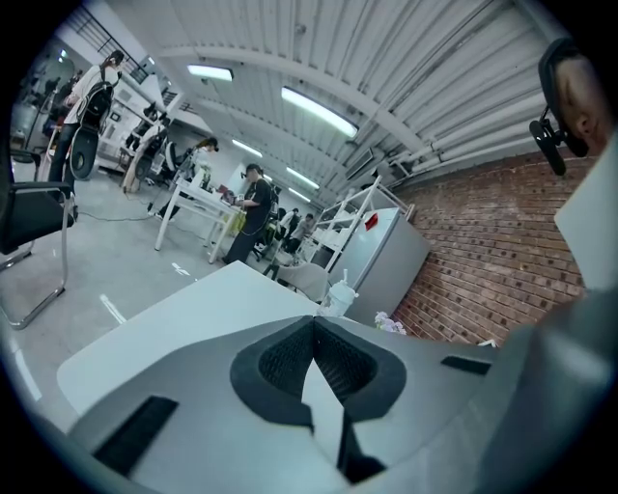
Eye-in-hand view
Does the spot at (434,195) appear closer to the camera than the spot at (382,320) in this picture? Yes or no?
No.
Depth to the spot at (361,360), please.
~0.06 m.
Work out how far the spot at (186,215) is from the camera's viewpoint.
~2.80 m.
